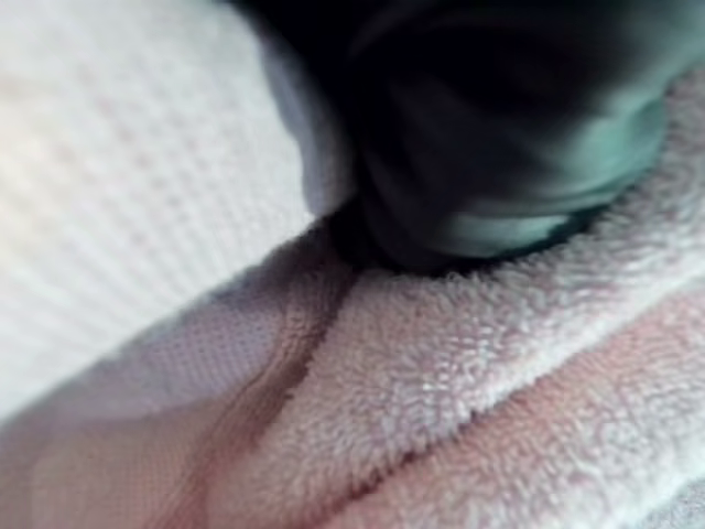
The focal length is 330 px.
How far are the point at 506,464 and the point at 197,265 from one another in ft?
0.24

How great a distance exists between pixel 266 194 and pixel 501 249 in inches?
2.00

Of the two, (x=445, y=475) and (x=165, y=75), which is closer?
(x=165, y=75)

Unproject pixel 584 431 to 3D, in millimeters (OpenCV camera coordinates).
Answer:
(42, 29, 64)

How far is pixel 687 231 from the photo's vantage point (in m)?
0.07

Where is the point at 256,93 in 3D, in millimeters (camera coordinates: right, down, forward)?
(-19, -33, 60)

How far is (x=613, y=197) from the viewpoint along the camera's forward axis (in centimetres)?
6.7

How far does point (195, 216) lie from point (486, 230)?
0.182 ft

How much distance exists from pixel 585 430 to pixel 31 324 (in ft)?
0.32

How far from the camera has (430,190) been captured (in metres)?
0.06

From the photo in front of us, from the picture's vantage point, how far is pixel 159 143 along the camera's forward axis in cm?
5.5

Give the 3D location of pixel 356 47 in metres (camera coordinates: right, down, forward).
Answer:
(-0.001, -0.043, 0.063)

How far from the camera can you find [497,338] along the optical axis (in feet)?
0.22

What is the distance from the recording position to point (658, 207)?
0.07 metres

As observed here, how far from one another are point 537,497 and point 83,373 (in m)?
0.10

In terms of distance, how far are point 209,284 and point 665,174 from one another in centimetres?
9.5

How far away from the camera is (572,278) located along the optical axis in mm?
68

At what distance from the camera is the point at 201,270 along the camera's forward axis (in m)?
0.07

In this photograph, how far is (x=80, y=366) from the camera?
6.2 centimetres
